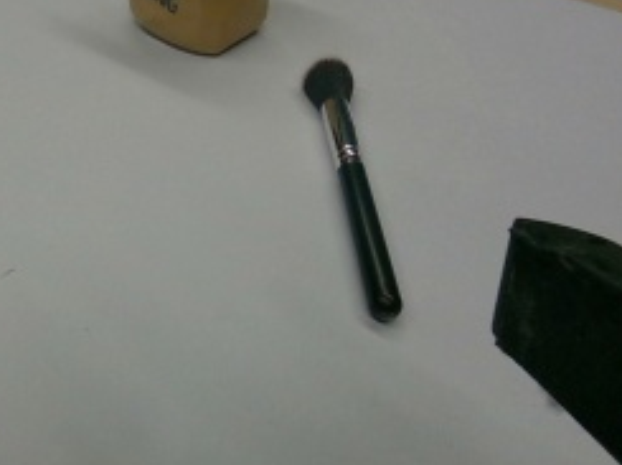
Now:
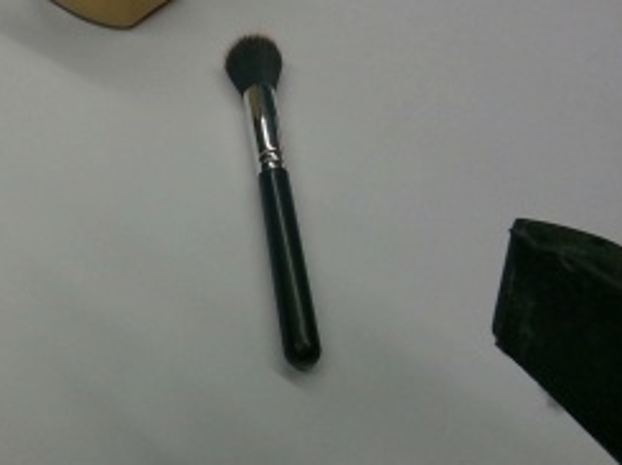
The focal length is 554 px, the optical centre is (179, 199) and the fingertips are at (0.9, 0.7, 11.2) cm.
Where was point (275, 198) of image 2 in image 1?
[354, 187]
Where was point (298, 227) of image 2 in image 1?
[376, 211]
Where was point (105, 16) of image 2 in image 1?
[197, 43]
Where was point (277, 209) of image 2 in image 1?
[357, 196]
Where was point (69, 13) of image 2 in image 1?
[164, 43]
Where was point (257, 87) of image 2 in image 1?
[333, 100]
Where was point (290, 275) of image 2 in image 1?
[370, 246]
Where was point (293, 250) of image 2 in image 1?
[372, 228]
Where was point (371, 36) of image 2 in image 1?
[433, 66]
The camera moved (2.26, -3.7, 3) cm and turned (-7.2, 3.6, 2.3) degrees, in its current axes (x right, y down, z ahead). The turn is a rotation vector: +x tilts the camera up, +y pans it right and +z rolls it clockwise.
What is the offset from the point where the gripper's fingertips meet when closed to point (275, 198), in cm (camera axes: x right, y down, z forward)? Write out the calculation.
Same point in image 1: (354, 187)
Lens distortion: small
Corrected for the turn = (354, 187) rotated by (7.2, -3.6, -2.3) degrees = (316, 111)
Shift in y = 111 - 198 = -87 px
Pixels from centre = 111 - 199 = -88 px
Depth = (focal length * move down - pixels from centre * move ahead) / shift = (554 * (-3.7) - (-88) * 3) / (-87) = (-2049.8 - (-264)) / (-87) = -1785.8 / (-87) = 20.5 cm
Right of the camera = (x - centre x) * depth / focal length = (275 - 179) * 20.5 / 554 = 3.6 cm
Down from the camera = (y - centre y) * depth / focal length = (198 - 199) * 20.5 / 554 = 0.0 cm
Offset = (right, down, depth) - fingertips = (3.6, 0.0, 20.5) - (0.9, 0.7, 11.2) = (2.7, -0.7, 9.3) cm
If I closed now, would that point be between the fingertips? no
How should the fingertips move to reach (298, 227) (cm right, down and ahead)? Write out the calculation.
Same point in image 1: (376, 211)
Lens distortion: small
Corrected for the turn = (376, 211) rotated by (7.2, -3.6, -2.3) degrees = (338, 134)
Shift in y = 134 - 227 = -93 px
Pixels from centre = 134 - 199 = -65 px
Depth = (focal length * move down - pixels from centre * move ahead) / shift = (554 * (-3.7) - (-65) * 3) / (-93) = (-2049.8 - (-195)) / (-93) = -1854.8 / (-93) = 19.9 cm
Right of the camera = (x - centre x) * depth / focal length = (298 - 179) * 19.9 / 554 = 4.3 cm
Down from the camera = (y - centre y) * depth / focal length = (227 - 199) * 19.9 / 554 = 1.0 cm
Offset = (right, down, depth) - fingertips = (4.3, 1.0, 19.9) - (0.9, 0.7, 11.2) = (3.4, 0.3, 8.7) cm
If I closed now, would that point be between the fingertips? no
